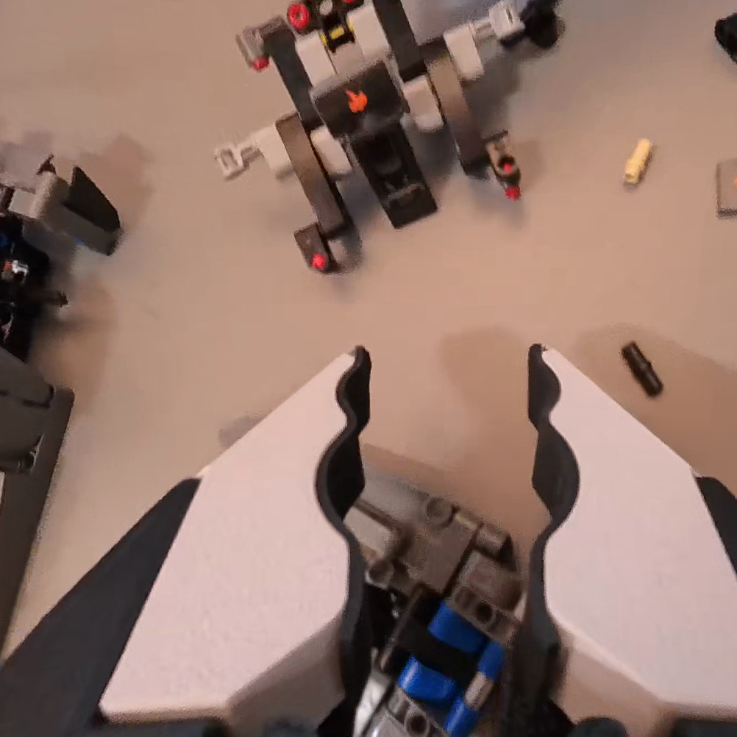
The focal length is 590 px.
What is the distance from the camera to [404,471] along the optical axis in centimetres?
18.2

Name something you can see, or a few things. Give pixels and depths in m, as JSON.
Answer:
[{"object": "black pin", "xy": [641, 370], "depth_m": 0.160}]

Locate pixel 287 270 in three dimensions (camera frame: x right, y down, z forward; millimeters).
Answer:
(-25, -32, 215)

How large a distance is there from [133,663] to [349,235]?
0.163m

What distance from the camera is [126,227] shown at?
9.58 inches

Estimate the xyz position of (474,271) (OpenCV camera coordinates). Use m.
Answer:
(0.037, -0.030, 0.191)

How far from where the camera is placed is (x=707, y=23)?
185mm

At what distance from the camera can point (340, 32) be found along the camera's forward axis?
0.184 meters

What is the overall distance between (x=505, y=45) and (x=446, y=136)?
0.037m

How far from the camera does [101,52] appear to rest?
270mm

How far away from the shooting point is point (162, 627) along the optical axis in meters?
0.072

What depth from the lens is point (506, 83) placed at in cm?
20.4

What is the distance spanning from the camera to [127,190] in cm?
24.8
